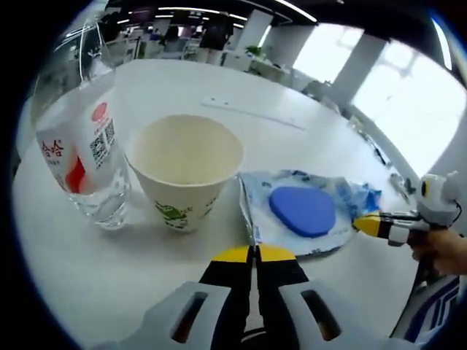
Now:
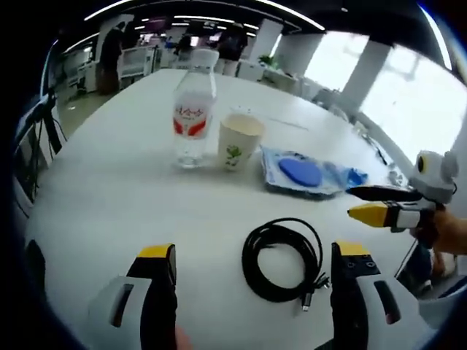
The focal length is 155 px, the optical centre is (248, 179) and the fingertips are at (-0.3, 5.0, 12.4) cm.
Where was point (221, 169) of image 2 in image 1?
[165, 230]
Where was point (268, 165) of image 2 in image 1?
[251, 211]
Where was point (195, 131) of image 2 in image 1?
[78, 183]
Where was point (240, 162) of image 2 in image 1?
[191, 222]
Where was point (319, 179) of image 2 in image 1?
[333, 216]
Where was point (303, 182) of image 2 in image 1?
[310, 232]
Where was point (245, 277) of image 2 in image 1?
out of view
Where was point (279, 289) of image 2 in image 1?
out of view
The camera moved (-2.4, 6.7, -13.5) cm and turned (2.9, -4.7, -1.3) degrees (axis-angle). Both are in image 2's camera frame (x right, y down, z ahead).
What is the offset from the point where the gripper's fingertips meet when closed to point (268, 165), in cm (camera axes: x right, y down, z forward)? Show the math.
Match in image 1: (251, 211)
Lens distortion: small
Corrected for the turn = (251, 211) rotated by (-2.9, 4.7, 1.3) degrees = (263, 220)
Disparity in y = 220 − 165 = 55 px
Pixels from centre = 220 − 179 = 41 px
Depth = (focal length × move down − pixels from centre × move ahead) ÷ disparity = (155 × 6.7 − 41 × (-13.5)) ÷ 55 = (1038.5 − (-553.5)) ÷ 55 = 1592 ÷ 55 = 28.9 cm
Right of the camera ≈ 3.7 cm
Down from the camera ≈ -2.8 cm
Offset = (right, down, depth) − fingertips = (3.7, -2.8, 28.9) − (-0.3, 5.0, 12.4) = (4.0, -7.8, 16.5) cm
Would the fingertips close on that exact spot? no
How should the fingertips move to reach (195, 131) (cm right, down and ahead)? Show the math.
Match in image 1: (78, 183)
Lens distortion: too large to triangulate
Depth by eye ≈ 18.8 cm
Right of the camera ≈ -6.9 cm
Down from the camera ≈ -6.3 cm
Offset = (right, down, depth) − fingertips = (-6.9, -6.3, 18.8) − (-0.3, 5.0, 12.4) = (-6.6, -11.3, 6.4) cm
Would the fingertips close on that exact spot? no
